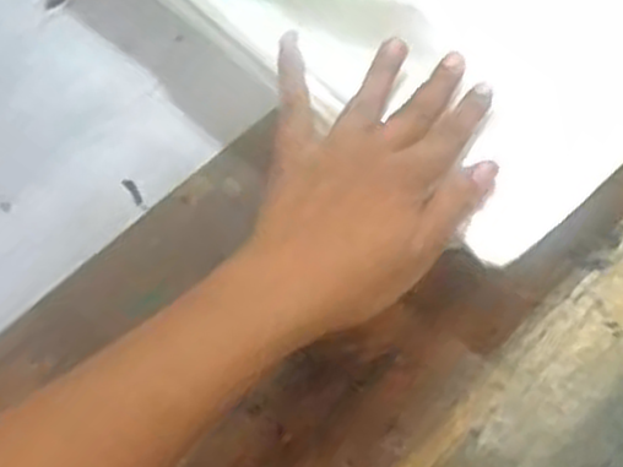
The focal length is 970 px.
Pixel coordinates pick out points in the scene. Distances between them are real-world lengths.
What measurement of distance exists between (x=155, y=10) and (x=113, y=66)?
0.157 feet

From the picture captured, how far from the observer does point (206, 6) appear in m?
0.661

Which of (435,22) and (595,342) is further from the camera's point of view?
(435,22)

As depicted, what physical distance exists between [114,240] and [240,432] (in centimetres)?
15.5

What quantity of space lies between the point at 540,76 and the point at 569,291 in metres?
0.140

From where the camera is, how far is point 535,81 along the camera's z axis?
23.00 inches

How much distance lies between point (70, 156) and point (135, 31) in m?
0.097

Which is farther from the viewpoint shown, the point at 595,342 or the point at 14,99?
the point at 14,99

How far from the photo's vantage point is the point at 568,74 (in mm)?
579

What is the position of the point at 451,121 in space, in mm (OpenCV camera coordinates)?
(76, -61, 524)

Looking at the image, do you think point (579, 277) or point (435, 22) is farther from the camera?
point (435, 22)

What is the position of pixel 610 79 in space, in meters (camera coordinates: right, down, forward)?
(0.180, -0.093, 0.567)

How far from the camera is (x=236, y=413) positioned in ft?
1.731

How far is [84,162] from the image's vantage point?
636mm

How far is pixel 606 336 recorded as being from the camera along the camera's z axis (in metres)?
0.513

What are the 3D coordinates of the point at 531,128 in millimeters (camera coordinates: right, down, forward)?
(131, -63, 568)

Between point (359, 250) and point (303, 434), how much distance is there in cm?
11.0

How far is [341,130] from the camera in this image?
0.517 meters

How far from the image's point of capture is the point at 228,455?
521 millimetres

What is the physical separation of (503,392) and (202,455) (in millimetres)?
158

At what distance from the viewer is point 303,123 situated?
1.695ft
